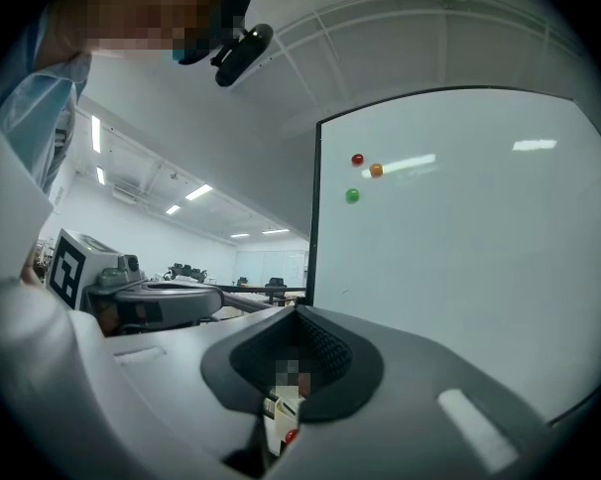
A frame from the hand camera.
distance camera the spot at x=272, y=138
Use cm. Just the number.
213.2

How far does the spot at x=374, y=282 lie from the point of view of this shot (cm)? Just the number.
25.2

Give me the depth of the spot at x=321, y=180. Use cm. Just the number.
37.7

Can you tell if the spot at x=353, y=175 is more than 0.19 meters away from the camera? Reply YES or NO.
YES

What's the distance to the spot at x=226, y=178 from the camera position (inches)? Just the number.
66.9

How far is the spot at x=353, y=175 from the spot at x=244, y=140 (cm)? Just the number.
210.4

